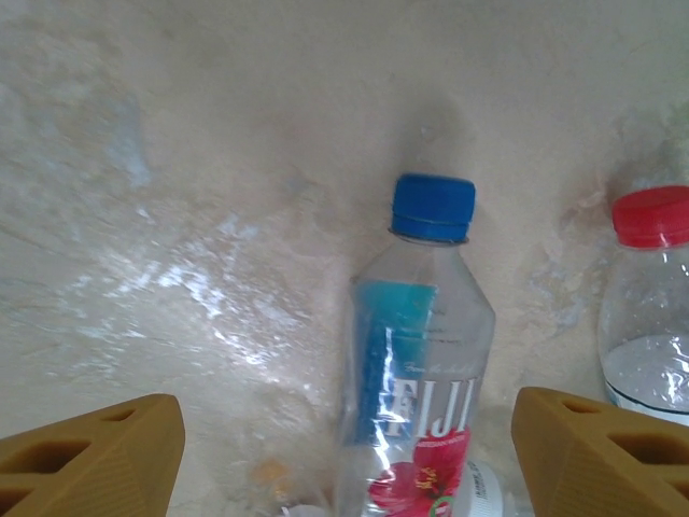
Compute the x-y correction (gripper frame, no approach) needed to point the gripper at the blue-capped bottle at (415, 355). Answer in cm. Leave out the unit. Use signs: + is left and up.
[-2.5, -2.6]
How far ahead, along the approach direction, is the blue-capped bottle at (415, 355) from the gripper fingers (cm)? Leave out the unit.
4.9
